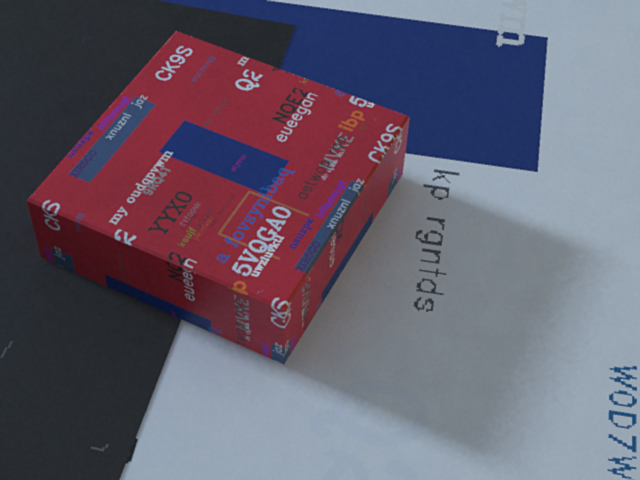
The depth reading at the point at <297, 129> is 0.355m.
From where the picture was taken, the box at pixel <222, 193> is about 0.338m away.
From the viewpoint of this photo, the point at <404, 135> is 0.363m away.
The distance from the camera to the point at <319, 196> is 0.338m.
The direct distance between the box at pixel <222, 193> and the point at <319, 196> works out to 0.028m.
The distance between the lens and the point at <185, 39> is 0.378m.
